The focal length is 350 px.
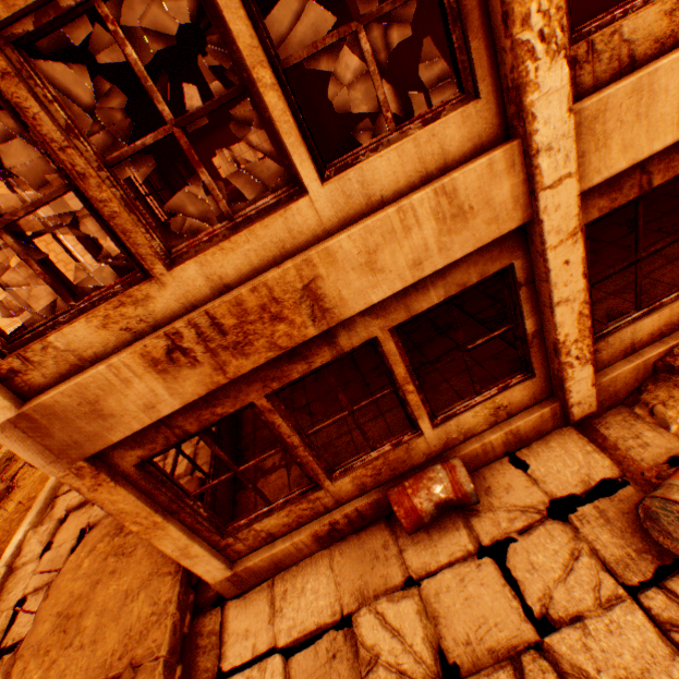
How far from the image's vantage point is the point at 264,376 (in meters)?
3.35

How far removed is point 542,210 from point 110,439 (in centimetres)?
431

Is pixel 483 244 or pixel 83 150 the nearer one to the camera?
pixel 83 150

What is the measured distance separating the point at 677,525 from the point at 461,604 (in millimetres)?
1990

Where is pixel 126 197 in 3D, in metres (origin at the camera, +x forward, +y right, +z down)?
(2.51, -1.53, -1.02)

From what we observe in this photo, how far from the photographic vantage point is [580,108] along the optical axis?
274cm

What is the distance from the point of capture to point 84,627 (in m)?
4.53

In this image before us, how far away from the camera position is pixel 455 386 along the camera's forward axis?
5.19 m

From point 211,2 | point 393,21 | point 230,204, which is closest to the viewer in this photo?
point 211,2

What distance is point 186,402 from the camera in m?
3.15

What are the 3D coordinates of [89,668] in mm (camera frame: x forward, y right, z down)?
(4064, -2913, 3840)

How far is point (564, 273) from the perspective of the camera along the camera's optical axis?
3.33 metres

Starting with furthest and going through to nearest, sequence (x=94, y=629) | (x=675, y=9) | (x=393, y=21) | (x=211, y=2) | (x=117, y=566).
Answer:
(x=393, y=21) > (x=117, y=566) > (x=94, y=629) > (x=675, y=9) > (x=211, y=2)

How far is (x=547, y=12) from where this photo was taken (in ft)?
7.67

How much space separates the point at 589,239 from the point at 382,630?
23.5ft

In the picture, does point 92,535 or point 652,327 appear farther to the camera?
point 92,535

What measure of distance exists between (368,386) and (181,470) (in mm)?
4172

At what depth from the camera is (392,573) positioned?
3.92 m

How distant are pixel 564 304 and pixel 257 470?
15.7 feet

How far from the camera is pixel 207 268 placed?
279cm

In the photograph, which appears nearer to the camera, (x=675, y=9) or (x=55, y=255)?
(x=675, y=9)

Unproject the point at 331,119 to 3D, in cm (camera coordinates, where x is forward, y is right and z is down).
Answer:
(949, -21, -600)

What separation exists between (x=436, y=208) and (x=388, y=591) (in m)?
3.93
